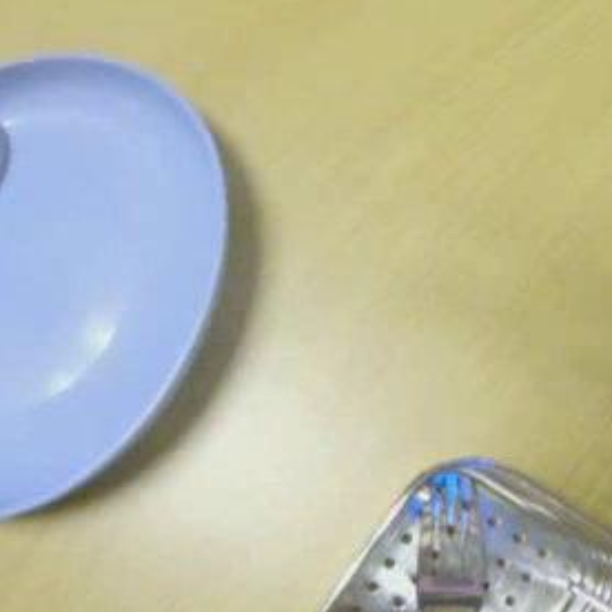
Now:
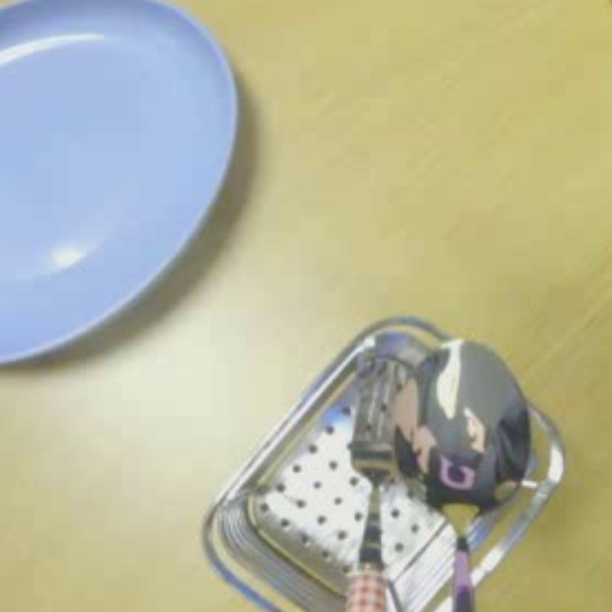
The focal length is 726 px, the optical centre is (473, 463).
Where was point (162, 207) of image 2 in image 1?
[159, 308]
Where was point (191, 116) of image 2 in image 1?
[175, 194]
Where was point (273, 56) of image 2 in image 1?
[262, 112]
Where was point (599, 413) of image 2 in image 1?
out of view
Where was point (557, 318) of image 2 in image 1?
out of view
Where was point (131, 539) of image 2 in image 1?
out of view
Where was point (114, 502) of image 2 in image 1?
out of view
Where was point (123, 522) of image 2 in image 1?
out of view
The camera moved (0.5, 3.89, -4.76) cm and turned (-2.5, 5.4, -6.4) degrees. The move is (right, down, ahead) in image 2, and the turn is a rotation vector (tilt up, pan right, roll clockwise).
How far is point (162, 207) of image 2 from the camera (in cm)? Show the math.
In image 1: (159, 308)
Lens distortion: too large to triangulate
Estimated depth ~ 28.7 cm
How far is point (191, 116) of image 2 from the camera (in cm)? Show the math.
In image 1: (175, 194)
Lens distortion: too large to triangulate
Estimated depth ~ 28.7 cm
